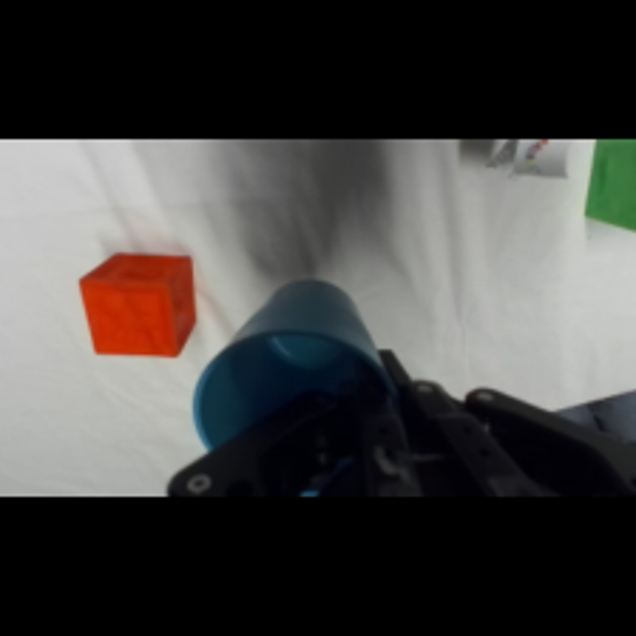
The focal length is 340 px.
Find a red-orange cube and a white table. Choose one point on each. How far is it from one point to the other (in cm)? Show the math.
Red-orange cube: pixel (137, 305), depth ≈ 22.2 cm
White table: pixel (427, 256), depth ≈ 26.7 cm
Difference across the image ≈ 20.6 cm
Depth difference = 26.7 − 22.2 = 4.5 cm
Total distance = √(difference across the image² + depth difference²) = √(20.6² + 4.5²) = 21.1 cm
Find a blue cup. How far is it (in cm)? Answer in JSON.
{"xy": [285, 373], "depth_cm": 18.9}
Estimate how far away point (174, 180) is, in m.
0.235
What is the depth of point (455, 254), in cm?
26.7
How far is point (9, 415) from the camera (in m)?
0.316
